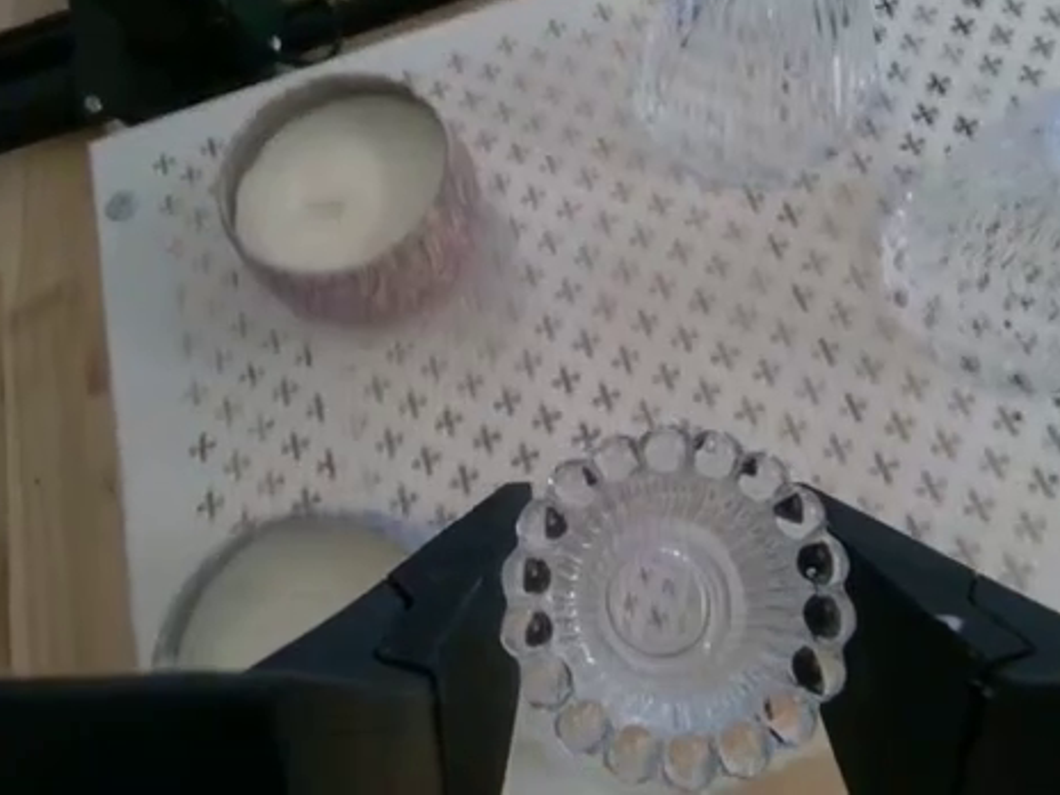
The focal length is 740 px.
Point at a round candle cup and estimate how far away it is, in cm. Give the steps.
Position in the image: (346, 177)
Opposite edges: (270, 101), (431, 300)
Span in the image = √((431 − 270)² + (300 − 101)²) = 256 px
Physical span ≈ 6.6 cm
Depth = focal length × physical span / span in the image = 740 × 6.6 / 256 = 19.1 cm
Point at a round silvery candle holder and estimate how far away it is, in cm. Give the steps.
Position in the image: (681, 620)
Opposite edges: (509, 603), (854, 614)
Span in the image = √((854 − 509)² + (614 − 603)²) = 345 px
Physical span ≈ 3.7 cm
Depth = focal length × physical span / span in the image = 740 × 3.7 / 345 = 7.9 cm
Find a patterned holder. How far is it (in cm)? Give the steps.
Position in the image: (371, 293)
Opposite edges: (270, 101), (433, 301)
Span in the image = √((433 − 270)² + (301 − 101)²) = 258 px
Physical span ≈ 6.6 cm
Depth = focal length × physical span / span in the image = 740 × 6.6 / 258 = 18.9 cm
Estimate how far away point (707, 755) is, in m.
0.07
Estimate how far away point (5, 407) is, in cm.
38.1
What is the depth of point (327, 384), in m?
0.20
